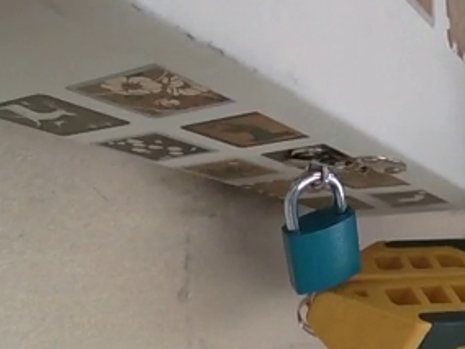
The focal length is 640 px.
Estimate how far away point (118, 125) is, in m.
0.170
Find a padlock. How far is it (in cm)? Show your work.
Position in the image: (320, 241)
Edge pixels: (284, 236), (355, 226)
Size in pixels = √((355 - 284)² + (236 - 226)²) = 72 px
Actual size ≈ 2.4 cm
Distance from the camera = focal length · actual size / size in pixels = 640 · 2.4 / 72 = 21.3 cm
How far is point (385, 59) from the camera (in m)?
0.188
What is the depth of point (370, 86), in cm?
17.7
